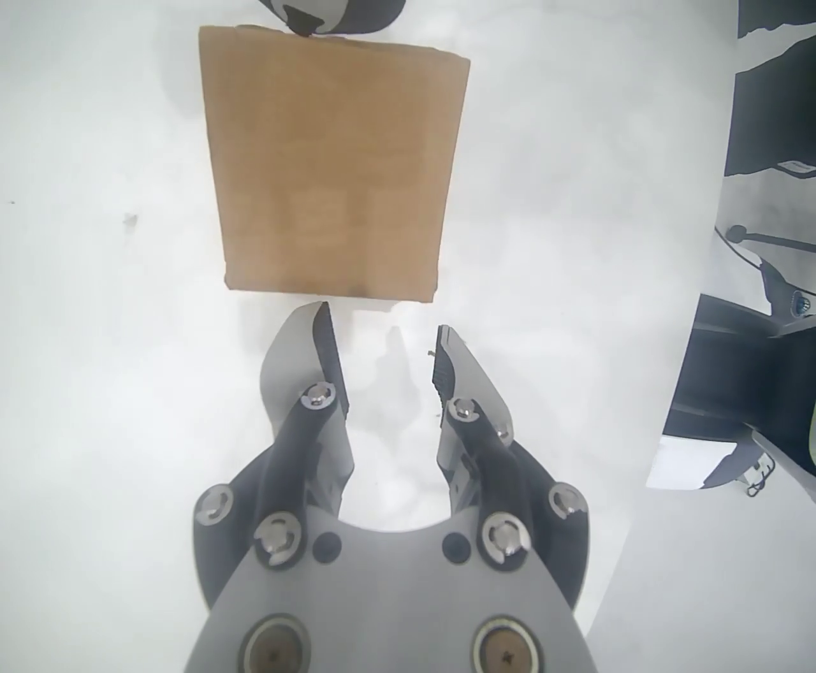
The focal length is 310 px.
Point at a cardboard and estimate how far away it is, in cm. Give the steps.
Position in the image: (333, 139)
Edge pixels: (318, 293), (335, 38)
Apparent span = √((335 - 318)² + (293 - 38)²) = 256 px
True span ≈ 8.3 cm
Distance from the camera = focal length · true span / apparent span = 310 · 8.3 / 256 = 10.1 cm
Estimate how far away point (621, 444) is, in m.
0.24
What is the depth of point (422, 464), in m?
0.22
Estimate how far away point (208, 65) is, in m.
0.09
